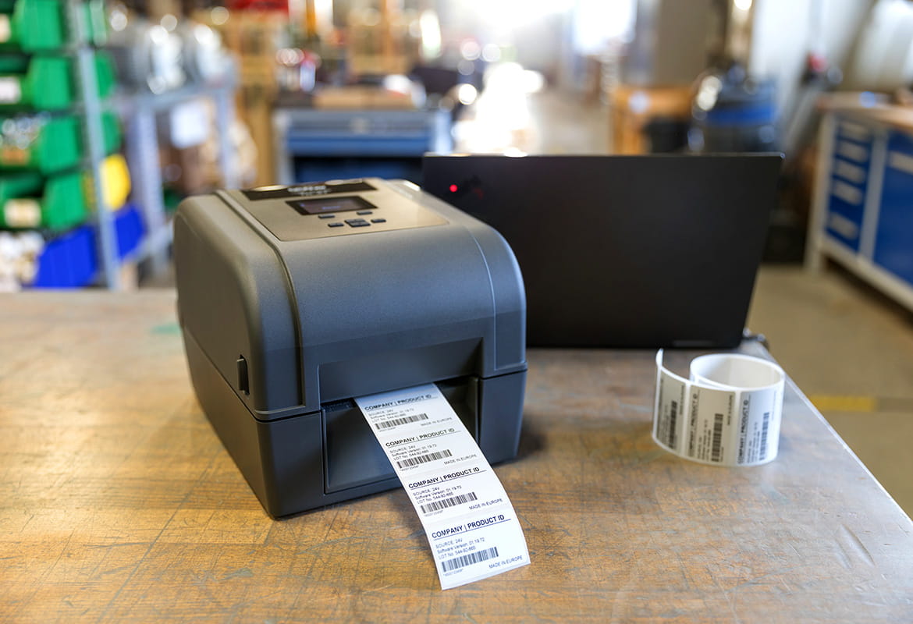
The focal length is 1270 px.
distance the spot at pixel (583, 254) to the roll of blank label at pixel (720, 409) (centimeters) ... 22.4
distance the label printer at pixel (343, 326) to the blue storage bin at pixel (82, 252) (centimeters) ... 208.6
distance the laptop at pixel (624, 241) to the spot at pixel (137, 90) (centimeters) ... 235.1
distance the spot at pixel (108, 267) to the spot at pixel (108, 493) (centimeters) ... 206.7
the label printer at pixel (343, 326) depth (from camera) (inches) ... 34.8
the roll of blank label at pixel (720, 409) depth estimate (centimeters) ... 97.6
